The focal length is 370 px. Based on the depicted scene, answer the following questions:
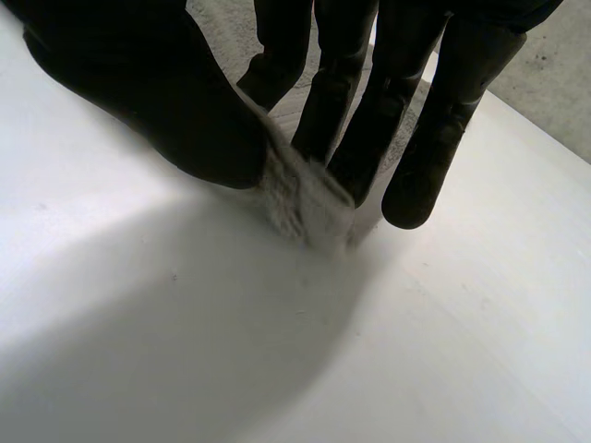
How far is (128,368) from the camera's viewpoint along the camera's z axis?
0.10 metres

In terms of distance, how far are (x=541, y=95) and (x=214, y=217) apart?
2.030ft

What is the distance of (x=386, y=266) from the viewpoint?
17.6 centimetres

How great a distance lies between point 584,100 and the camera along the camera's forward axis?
1.744 feet

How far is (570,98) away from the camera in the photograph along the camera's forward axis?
1.776 feet

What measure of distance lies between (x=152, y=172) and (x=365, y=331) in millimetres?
108

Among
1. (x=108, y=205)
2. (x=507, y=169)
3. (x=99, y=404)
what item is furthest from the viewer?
(x=507, y=169)

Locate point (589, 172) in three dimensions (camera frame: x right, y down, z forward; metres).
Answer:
(0.420, -0.066, 0.509)

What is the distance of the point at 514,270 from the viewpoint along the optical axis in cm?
22.3

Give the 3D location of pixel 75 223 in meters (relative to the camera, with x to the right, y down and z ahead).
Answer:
(-0.074, 0.002, 0.123)

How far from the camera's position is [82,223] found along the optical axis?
0.407 feet

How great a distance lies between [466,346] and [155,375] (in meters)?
0.13

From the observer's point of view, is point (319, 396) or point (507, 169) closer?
point (319, 396)

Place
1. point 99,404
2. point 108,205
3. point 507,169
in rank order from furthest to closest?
1. point 507,169
2. point 108,205
3. point 99,404

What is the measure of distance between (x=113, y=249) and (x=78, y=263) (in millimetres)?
11

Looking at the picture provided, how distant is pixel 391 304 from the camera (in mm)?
161

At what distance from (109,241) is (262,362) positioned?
0.07m

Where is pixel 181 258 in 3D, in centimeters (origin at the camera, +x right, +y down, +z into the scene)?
(-4.0, 1.5, 13.1)

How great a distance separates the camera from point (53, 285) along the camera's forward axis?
108mm

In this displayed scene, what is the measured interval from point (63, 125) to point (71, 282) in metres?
0.07

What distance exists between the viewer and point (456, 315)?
174 millimetres

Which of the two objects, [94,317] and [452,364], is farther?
[452,364]
